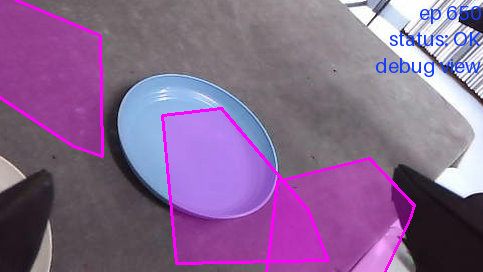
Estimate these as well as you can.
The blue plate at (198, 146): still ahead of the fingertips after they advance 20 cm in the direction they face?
Yes
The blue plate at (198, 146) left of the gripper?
Yes
